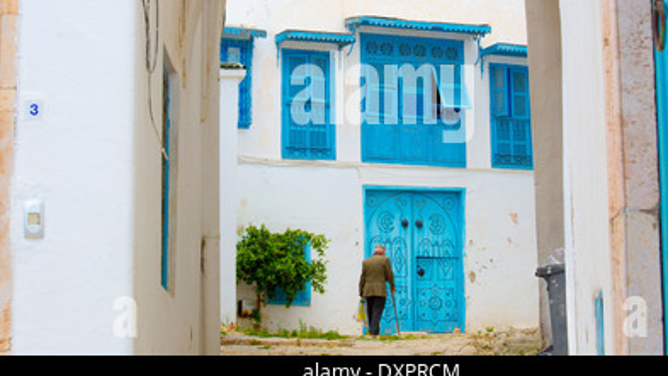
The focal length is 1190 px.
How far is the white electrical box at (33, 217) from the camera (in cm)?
578.5
